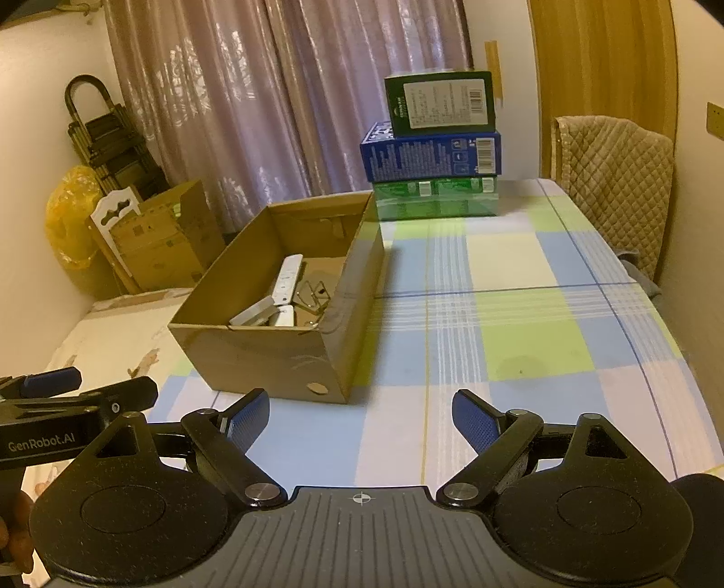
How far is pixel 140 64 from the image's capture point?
123.6 cm

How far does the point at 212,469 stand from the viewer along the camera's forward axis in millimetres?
65

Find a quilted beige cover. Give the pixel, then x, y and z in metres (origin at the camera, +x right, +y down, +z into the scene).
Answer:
[616, 185], at (0.695, -0.345, 0.678)

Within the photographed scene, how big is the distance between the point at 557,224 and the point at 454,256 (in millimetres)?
261

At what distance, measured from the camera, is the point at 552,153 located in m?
0.72

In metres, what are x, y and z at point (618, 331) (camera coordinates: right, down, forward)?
(0.375, 0.028, 0.386)

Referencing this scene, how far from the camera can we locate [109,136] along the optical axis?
1338 mm

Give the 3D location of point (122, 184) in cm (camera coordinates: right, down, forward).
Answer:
(-131.9, -71.4, 144.8)

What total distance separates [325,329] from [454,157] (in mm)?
473

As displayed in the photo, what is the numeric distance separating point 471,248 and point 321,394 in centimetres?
39.5

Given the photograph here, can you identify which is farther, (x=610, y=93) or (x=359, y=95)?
(x=359, y=95)

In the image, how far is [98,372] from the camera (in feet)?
3.23

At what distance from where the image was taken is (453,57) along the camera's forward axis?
120.1 centimetres

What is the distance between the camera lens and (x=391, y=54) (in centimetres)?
122.1

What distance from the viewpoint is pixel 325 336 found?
1.088 ft

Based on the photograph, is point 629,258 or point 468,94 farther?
point 629,258

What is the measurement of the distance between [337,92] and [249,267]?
4.185 ft

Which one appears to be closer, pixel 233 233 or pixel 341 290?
pixel 341 290
